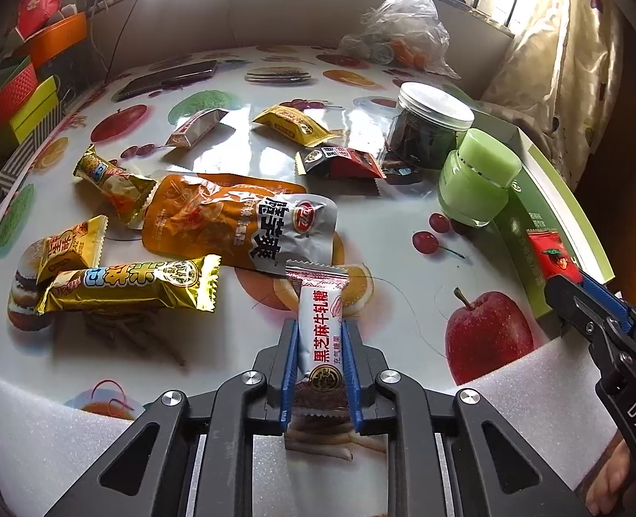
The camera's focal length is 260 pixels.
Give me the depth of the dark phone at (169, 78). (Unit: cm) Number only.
27.6
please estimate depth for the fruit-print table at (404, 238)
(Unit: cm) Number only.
16.7
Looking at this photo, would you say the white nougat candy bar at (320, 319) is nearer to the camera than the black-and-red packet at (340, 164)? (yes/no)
yes
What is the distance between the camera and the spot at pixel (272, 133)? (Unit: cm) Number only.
21.5
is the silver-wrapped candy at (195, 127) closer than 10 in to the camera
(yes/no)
yes
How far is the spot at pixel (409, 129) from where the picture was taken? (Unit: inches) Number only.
7.6
